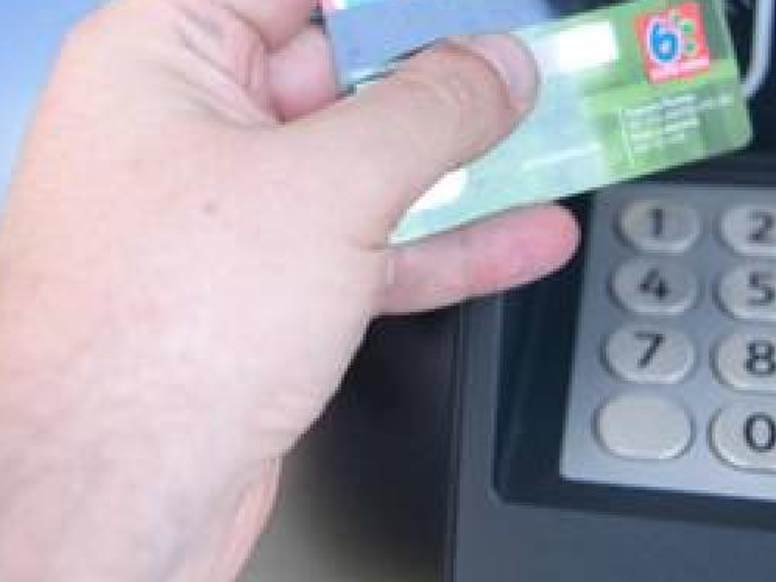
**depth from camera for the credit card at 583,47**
439mm

